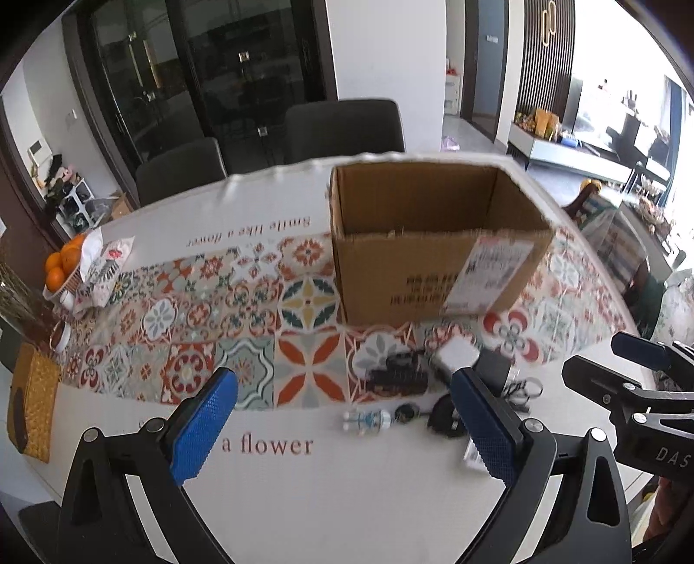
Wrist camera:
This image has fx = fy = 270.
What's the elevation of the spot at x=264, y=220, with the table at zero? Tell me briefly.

The spot at x=264, y=220 is 0.0 inches above the table.

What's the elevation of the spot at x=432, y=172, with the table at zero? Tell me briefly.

The spot at x=432, y=172 is 5.5 inches above the table.

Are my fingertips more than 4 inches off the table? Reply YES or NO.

YES

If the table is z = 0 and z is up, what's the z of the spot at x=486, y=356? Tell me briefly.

Measured up from the table, the spot at x=486, y=356 is at 1.1 inches.

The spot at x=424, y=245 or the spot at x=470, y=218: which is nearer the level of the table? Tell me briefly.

The one that's lower is the spot at x=470, y=218.

